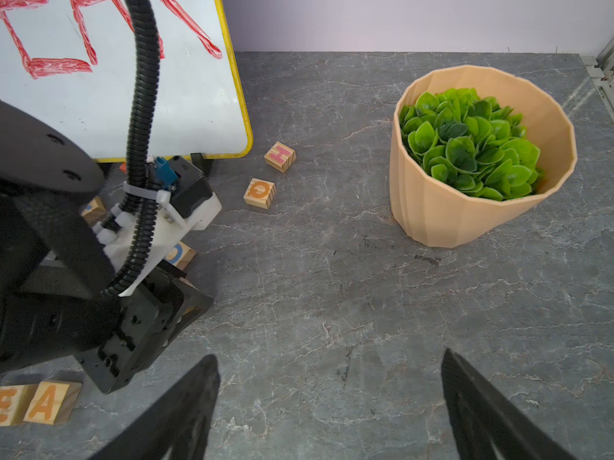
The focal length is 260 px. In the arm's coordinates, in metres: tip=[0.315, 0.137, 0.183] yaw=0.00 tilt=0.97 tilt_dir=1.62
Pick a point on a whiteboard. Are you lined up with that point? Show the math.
Whiteboard: pixel (65, 79)
Where the gripper would land if it went straight down: (341, 374)
Gap right in the picture ~ -0.301 m
Gap up in the picture ~ 0.266 m
Picture right, in the arm's axes = (cos(yaw), sin(yaw)) = (cos(0.00), sin(0.00)) = (1.000, 0.000)
Picture up, in the arm's axes = (-sin(yaw), cos(yaw)) = (0.000, 1.000)
Move = gap right * picture right + gap up * picture up = -0.301 * (1.000, 0.000) + 0.266 * (0.000, 1.000) = (-0.301, 0.266) m
Target = tip + move = (0.315, 0.137) + (-0.301, 0.266) = (0.014, 0.403) m
Length of the move = sqrt((-0.301)**2 + 0.266**2) = 0.402 m
Lined up (within 0.02 m)? 0.402 >= 0.02, so no
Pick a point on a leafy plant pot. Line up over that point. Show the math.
Leafy plant pot: pixel (443, 217)
Where the gripper would land if it went straight down: (341, 374)
Gap right in the picture ~ 0.088 m
Gap up in the picture ~ 0.106 m
Picture right, in the arm's axes = (cos(yaw), sin(yaw)) = (cos(0.00), sin(0.00)) = (1.000, 0.000)
Picture up, in the arm's axes = (-sin(yaw), cos(yaw)) = (0.000, 1.000)
Move = gap right * picture right + gap up * picture up = 0.088 * (1.000, 0.000) + 0.106 * (0.000, 1.000) = (0.088, 0.106) m
Target = tip + move = (0.315, 0.137) + (0.088, 0.106) = (0.403, 0.243) m
Length of the move = sqrt(0.088**2 + 0.106**2) = 0.138 m
Lined up before moving (within 0.02 m)? 0.138 >= 0.02, so no
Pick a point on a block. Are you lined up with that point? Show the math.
Block: pixel (55, 398)
Where the gripper would land if it went straight down: (341, 374)
Gap right in the picture ~ -0.258 m
Gap up in the picture ~ -0.020 m
Picture right, in the arm's axes = (cos(yaw), sin(yaw)) = (cos(0.00), sin(0.00)) = (1.000, 0.000)
Picture up, in the arm's axes = (-sin(yaw), cos(yaw)) = (0.000, 1.000)
Move = gap right * picture right + gap up * picture up = -0.258 * (1.000, 0.000) + (-0.020) * (0.000, 1.000) = (-0.258, -0.020) m
Target = tip + move = (0.315, 0.137) + (-0.258, -0.020) = (0.057, 0.117) m
Length of the move = sqrt((-0.258)**2 + (-0.020)**2) = 0.259 m
Lined up (within 0.02 m)? 0.259 >= 0.02, so no
